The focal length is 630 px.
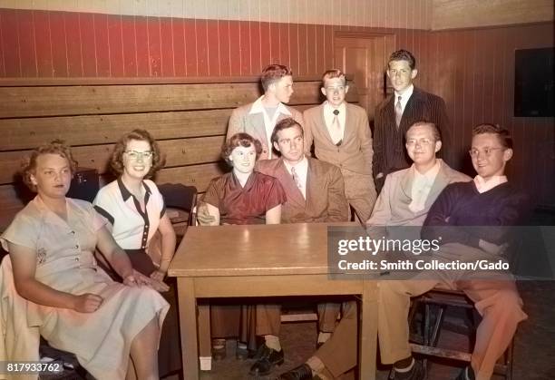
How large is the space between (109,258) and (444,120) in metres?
2.67

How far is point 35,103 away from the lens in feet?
17.1

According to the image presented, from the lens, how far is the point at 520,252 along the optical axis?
11.1ft

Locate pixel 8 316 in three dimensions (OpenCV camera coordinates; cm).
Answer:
(-127, 59, 294)

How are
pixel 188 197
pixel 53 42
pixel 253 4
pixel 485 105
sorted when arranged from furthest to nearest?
pixel 485 105 > pixel 253 4 > pixel 53 42 > pixel 188 197

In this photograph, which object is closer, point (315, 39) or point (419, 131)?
point (419, 131)

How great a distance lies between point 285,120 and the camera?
13.4 ft

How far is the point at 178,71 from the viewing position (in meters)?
6.12

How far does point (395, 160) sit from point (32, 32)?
3.15 meters

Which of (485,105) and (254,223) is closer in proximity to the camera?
(254,223)

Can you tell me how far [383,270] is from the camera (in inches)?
117

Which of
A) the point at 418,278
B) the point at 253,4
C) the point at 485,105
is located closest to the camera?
the point at 418,278

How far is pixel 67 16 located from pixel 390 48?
13.8 ft

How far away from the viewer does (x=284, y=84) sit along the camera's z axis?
15.6 ft

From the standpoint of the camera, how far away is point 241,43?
21.5 feet

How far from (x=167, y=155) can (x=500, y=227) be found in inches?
141

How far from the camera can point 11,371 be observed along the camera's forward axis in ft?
9.39

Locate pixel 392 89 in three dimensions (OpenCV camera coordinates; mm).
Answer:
(1459, -1280, 7949)

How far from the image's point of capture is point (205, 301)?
3898 mm

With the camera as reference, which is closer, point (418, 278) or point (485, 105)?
point (418, 278)

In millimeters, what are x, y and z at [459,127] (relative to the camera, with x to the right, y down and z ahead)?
(2402, -827, 8258)

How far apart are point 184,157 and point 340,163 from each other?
198 cm

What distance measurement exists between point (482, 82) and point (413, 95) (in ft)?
12.1
